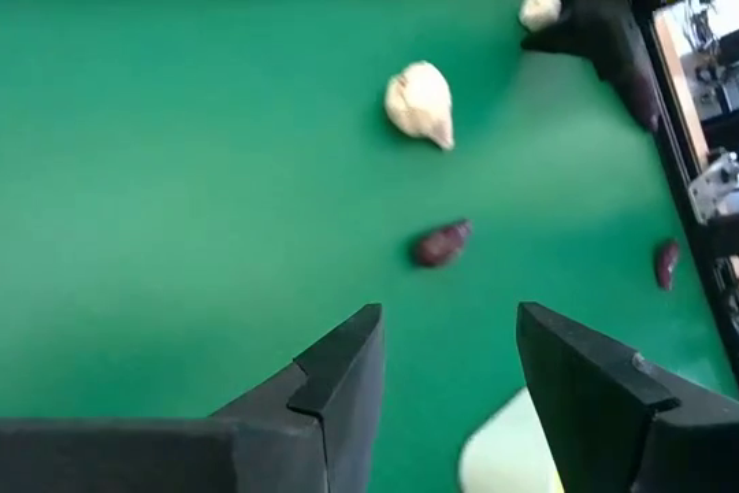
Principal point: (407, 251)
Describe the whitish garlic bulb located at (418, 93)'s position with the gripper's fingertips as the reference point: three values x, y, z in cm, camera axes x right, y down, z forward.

-0.3, -11.9, 17.4

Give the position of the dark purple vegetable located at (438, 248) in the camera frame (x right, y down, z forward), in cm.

2.0, -0.1, 29.1

